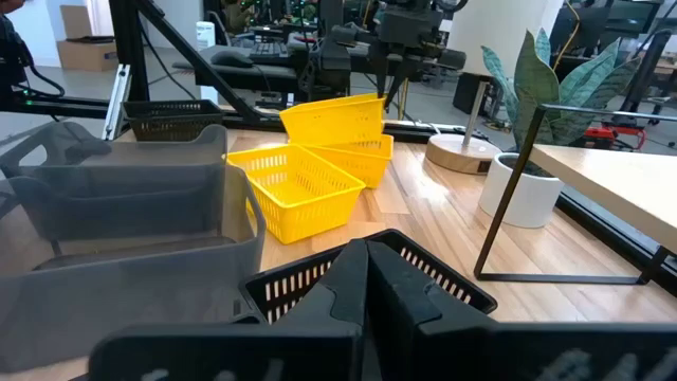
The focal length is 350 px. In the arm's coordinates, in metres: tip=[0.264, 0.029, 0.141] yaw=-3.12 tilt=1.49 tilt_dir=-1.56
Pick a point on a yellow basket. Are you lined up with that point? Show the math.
Yellow basket: at (299, 191)
Going straight down, the gripper lands: below the image
Gap right in the image: about -0.047 m
Gap up in the image: about 0.354 m
Image right, in the arm's axes = (cos(yaw), sin(yaw)) = (cos(-3.12), sin(-3.12)) = (-1.000, -0.022)
Image up, in the arm's axes = (-sin(yaw), cos(yaw)) = (0.022, -1.000)
Move = gap right * image right + gap up * image up = -0.047 * (-1.000, -0.022) + 0.354 * (0.022, -1.000) = (0.055, -0.353) m
New position = tip + move = (0.264, 0.029) + (0.055, -0.353) = (0.319, -0.324) m
Distance to move = sqrt(0.055^2 + (-0.353)^2) = 0.357 m
Lined up (within 0.02 m)? 0.357 >= 0.02, so no
